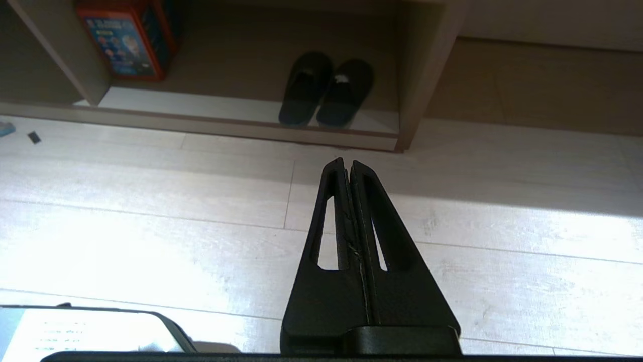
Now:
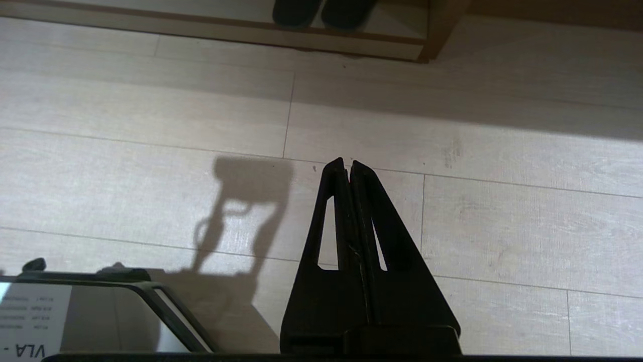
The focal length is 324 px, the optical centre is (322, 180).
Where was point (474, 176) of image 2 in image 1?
[451, 242]
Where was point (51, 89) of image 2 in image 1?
[92, 173]
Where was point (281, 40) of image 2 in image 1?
[284, 136]
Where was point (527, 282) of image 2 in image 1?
[513, 340]
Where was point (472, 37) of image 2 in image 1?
[437, 134]
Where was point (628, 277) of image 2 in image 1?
[607, 334]
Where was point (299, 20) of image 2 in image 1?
[299, 120]
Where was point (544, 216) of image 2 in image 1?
[518, 277]
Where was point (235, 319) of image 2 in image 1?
out of view
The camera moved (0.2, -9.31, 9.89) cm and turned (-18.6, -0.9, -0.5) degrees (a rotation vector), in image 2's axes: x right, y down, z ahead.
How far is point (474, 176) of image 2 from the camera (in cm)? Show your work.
Same point in image 1: (451, 242)
Lens distortion: small
Corrected for the turn = (451, 242) rotated by (18.6, 0.9, 0.5) degrees = (456, 137)
Parallax in y = 137 - 176 = -39 px
Pixels from centre = 137 - 180 = -43 px
Depth = (focal length * move down - pixels from centre * move ahead) / parallax = (324 * (-9.31) - (-43) * 9.89) / (-39) = (-3016.44 - (-425.27)) / (-39) = -2591.17 / (-39) = 66.4 cm
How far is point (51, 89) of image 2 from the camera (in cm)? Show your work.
Same point in image 1: (92, 173)
Lens distortion: small
Corrected for the turn = (92, 173) rotated by (18.6, 0.9, 0.5) degrees = (86, 62)
Parallax in x = 86 - 51 = 35 px
Pixels from centre = 86 - 322 = -236 px
Depth = (focal length * move right - pixels from centre * move ahead) / parallax = (324 * 0.2 - (-236) * 9.89) / 35 = (64.8 - (-2334.04)) / 35 = 2398.84 / 35 = 68.5 cm
